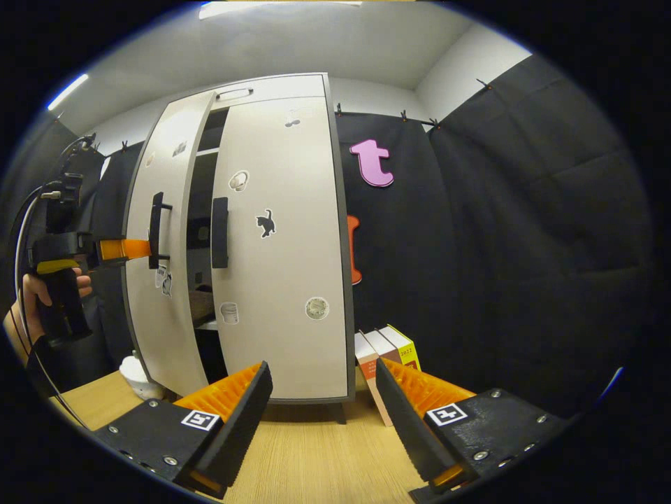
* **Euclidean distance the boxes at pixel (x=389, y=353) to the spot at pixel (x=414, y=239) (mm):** 629
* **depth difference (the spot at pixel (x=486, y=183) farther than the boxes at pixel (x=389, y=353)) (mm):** 331
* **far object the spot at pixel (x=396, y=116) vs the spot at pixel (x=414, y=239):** spot at pixel (x=396, y=116)
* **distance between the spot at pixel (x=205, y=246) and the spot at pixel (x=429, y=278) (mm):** 886
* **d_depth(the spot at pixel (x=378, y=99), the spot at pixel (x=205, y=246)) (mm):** 769
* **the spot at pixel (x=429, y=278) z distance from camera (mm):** 873
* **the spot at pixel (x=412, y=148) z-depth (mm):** 977
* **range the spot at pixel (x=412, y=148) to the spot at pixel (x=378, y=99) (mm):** 1020
